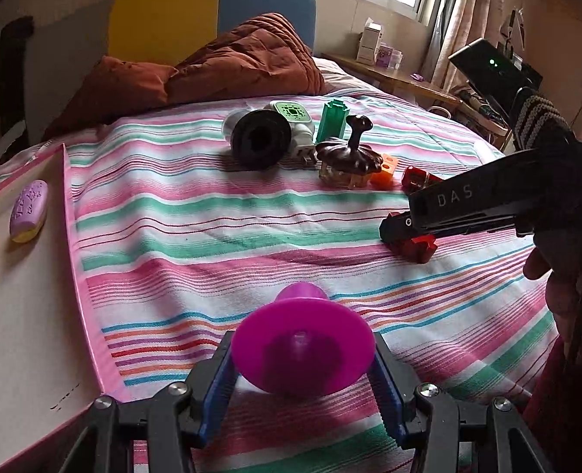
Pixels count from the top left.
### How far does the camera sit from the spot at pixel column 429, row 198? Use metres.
0.114 m

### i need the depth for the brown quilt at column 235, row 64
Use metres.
0.369 m

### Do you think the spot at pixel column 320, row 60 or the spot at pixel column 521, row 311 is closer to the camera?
the spot at pixel column 521, row 311

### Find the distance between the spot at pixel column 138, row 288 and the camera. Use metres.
0.135 m

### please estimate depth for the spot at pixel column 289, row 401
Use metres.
0.102 m

